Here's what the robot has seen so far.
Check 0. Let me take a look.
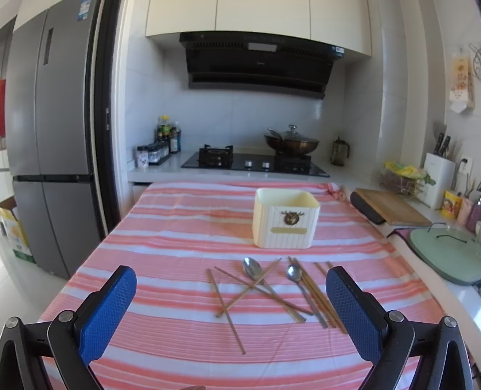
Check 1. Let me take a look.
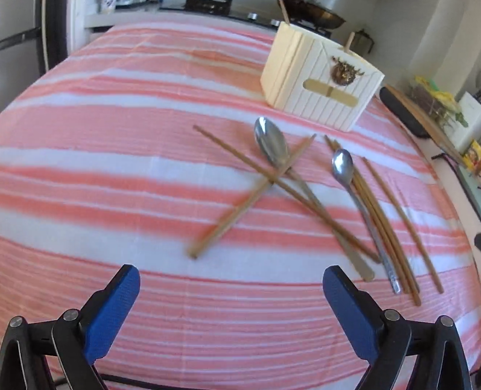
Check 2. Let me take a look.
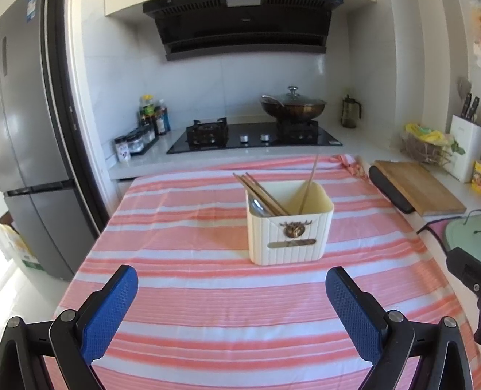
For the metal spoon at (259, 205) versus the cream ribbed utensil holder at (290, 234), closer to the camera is the cream ribbed utensil holder.
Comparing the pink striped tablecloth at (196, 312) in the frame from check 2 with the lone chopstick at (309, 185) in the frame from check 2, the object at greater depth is the lone chopstick.
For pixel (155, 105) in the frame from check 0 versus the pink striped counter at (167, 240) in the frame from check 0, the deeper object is pixel (155, 105) in the frame from check 0.
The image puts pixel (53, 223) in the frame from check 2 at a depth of 92 cm.
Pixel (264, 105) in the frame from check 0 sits 143 cm from the camera.
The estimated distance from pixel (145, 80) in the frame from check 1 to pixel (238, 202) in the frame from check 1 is 24 cm.
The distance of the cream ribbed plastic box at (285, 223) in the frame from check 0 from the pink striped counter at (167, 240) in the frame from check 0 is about 31 cm.
